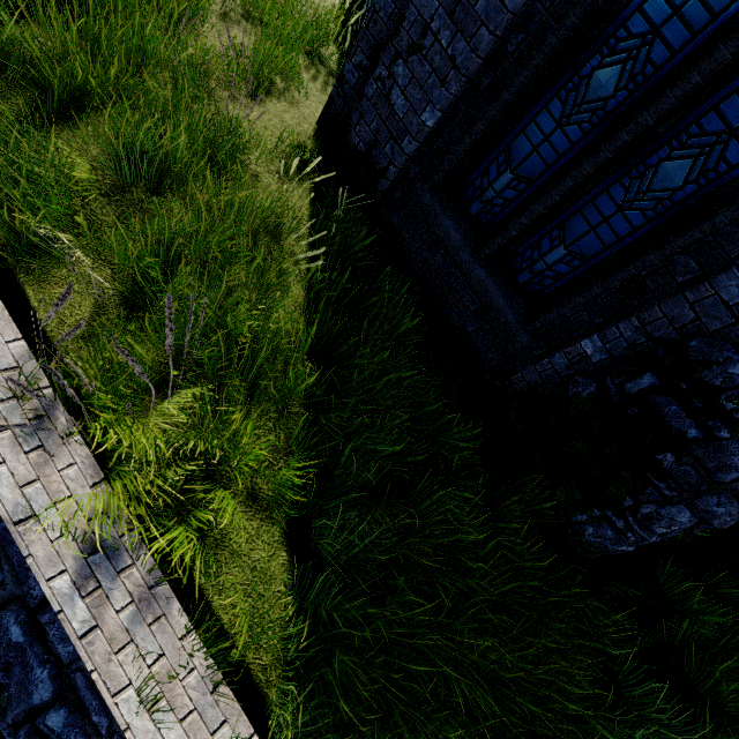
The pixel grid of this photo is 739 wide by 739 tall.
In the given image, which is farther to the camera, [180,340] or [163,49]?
[163,49]

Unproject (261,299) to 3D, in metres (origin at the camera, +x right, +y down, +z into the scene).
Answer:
(-0.97, -0.63, 3.33)

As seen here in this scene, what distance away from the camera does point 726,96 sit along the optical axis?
2830 millimetres

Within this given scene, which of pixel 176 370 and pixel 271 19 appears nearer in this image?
pixel 176 370

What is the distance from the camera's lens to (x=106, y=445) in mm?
2365

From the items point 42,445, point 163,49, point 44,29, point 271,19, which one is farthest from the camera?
point 271,19

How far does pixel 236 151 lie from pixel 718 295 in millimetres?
4723

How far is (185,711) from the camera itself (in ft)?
7.24

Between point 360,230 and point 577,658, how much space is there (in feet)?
16.9

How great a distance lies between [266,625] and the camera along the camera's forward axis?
2.66 metres

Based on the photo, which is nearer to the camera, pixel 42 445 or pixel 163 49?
pixel 42 445

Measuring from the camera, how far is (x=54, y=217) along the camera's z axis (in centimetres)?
296

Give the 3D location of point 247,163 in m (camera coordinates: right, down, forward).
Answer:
(-1.41, -2.39, 4.28)

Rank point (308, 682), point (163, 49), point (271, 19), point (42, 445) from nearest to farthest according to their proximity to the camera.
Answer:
point (42, 445) < point (308, 682) < point (163, 49) < point (271, 19)

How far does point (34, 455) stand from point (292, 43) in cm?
652

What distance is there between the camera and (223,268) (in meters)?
3.53

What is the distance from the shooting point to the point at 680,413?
3.28 m

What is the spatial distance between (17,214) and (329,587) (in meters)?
3.52

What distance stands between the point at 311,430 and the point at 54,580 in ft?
5.89

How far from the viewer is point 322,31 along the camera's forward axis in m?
6.13

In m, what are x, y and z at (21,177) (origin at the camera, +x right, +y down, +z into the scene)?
(-2.67, -1.47, 2.83)

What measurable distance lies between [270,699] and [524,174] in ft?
16.5

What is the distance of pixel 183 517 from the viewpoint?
269 centimetres
